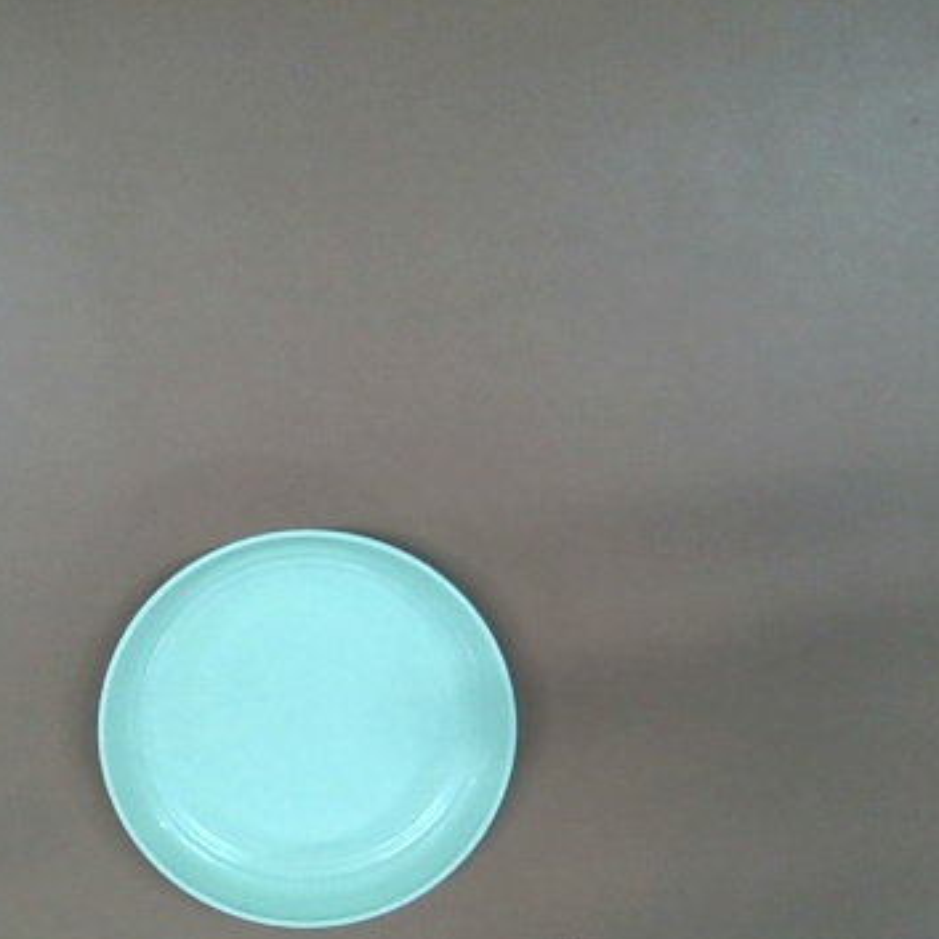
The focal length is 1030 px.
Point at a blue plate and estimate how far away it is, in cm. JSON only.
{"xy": [307, 722], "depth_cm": 50.9}
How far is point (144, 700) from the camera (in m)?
0.497
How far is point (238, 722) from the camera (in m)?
0.507
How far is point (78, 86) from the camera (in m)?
0.450
